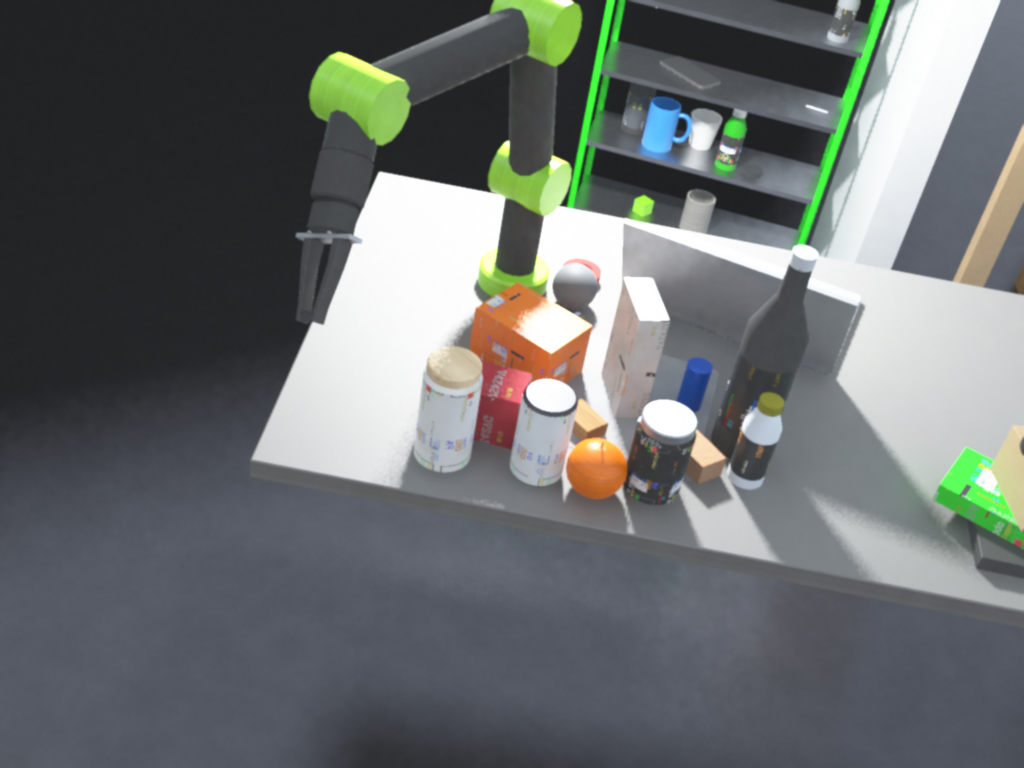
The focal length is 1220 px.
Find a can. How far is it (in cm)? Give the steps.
Location: (543, 432)
Edge pixels: (533, 485), (554, 380)
Apparent size = √((554 - 533)² + (485 - 380)²) = 107 px
Physical size ≈ 13.3 cm
Distance from the camera = focal length · physical size / apparent size = 1220 · 13.3 / 107 = 151.6 cm
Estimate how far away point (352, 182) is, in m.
1.375
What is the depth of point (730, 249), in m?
1.969
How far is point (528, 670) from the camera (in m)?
2.185
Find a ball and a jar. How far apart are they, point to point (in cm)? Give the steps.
Ball: at (574, 286), depth ≈ 173.5 cm
Jar: at (448, 409), depth ≈ 141.2 cm
Gap across the image ≈ 23.3 cm
Depth gap = 173.5 - 141.2 = 32.3 cm
Distance = √(gap across the image² + depth gap²) = √(23.3² + 32.3²) = 39.8 cm
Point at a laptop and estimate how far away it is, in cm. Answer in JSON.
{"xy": [731, 289], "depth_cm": 165.7}
